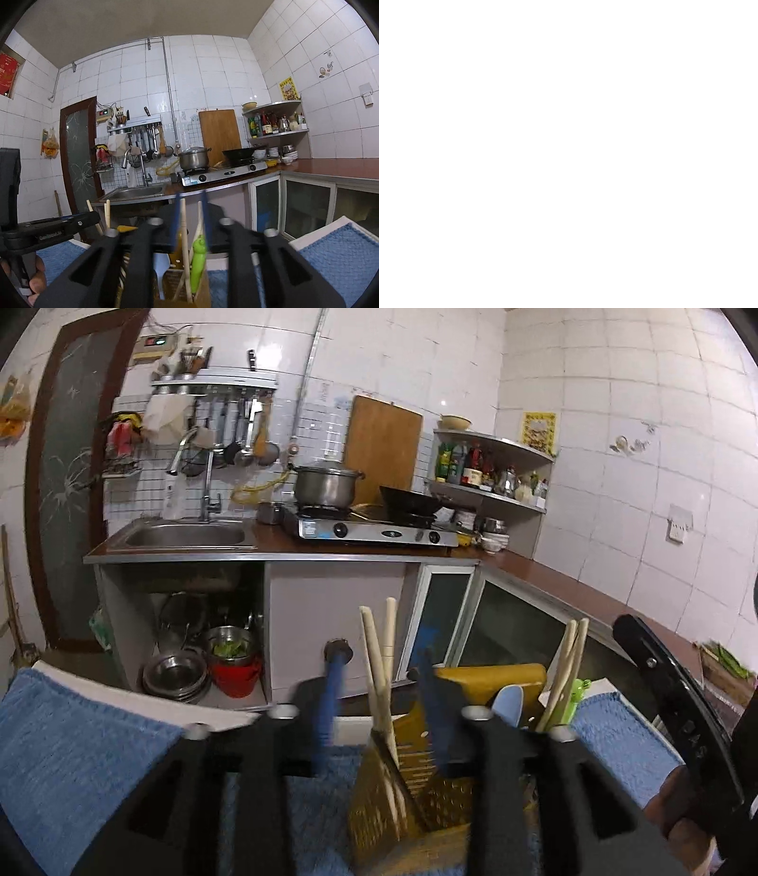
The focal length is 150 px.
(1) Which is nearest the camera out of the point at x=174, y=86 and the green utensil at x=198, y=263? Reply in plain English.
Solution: Looking at the point at x=174, y=86 and the green utensil at x=198, y=263, the camera sits closer to the green utensil at x=198, y=263.
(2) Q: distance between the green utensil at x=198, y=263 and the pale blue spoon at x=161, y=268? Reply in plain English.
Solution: The real-world distance between the green utensil at x=198, y=263 and the pale blue spoon at x=161, y=268 is approximately 0.06 m.
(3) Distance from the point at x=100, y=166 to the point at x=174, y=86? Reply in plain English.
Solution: The real-world distance between the point at x=174, y=86 and the point at x=100, y=166 is approximately 1.19 m.
